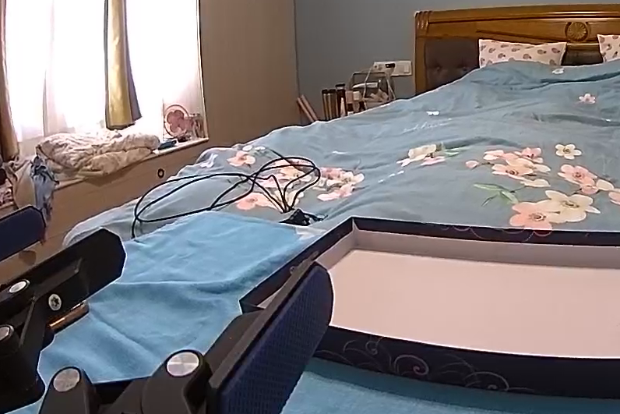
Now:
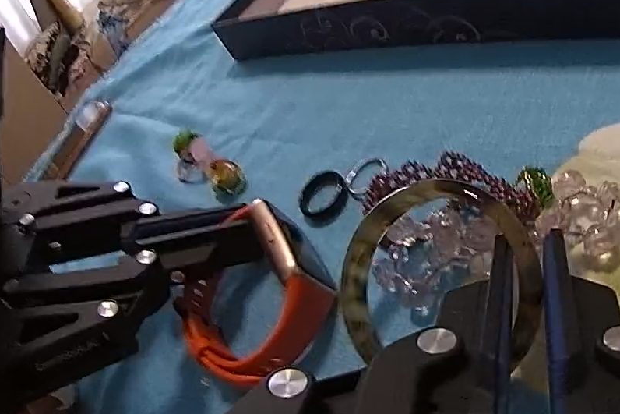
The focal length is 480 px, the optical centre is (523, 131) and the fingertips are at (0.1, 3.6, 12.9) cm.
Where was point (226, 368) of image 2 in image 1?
out of view
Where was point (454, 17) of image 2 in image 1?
[493, 373]
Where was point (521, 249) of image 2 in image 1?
out of view
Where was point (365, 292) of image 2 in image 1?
out of view
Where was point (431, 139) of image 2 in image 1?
out of view
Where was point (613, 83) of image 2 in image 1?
out of view
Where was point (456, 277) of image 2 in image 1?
out of view
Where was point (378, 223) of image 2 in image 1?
out of view
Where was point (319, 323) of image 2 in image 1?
out of view
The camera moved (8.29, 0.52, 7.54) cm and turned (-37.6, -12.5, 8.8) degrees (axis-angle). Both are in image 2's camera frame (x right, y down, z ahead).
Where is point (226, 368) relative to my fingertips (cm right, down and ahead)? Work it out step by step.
Same point in image 1: out of view, so can't triangulate
Depth ≈ 12.0 cm
Right of the camera ≈ -9.7 cm
Down from the camera ≈ 7.7 cm
Offset = (right, down, depth) − fingertips = (-9.7, 7.7, 12.0) − (0.1, 3.6, 12.9) = (-9.8, 4.1, -0.9) cm
Would the fingertips close on that exact spot? no
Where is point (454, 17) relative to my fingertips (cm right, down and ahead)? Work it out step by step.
Same point in image 1: (493, 373)
Lens distortion: significant, but it mostly cancels in the depth
With the camera's turn undone = (493, 373) rotated by (37.6, 12.5, -8.8) degrees = (611, 33)
Parallax in x = 611 − 454 = 157 px
Pixels from centre = 611 − 523 = 88 px
Depth = (focal length × move right − pixels from centre × move ahead) ÷ parallax = (480 × 8.29 − 88 × 7.54) ÷ 157 = (3979.2 − 663.52) ÷ 157 = 3315.68 ÷ 157 = 21.1 cm
Right of the camera = (x − centre x) × depth ÷ focal length = (454 − 523) × 21.1 ÷ 480 = -3.0 cm
Down from the camera = (y − centre y) × depth ÷ focal length = (17 − 131) × 21.1 ÷ 480 = -5.0 cm
Offset = (right, down, depth) − fingertips = (-3.0, -5.0, 21.1) − (0.1, 3.6, 12.9) = (-3.1, -8.6, 8.2) cm
Would the fingertips close on that exact spot? no
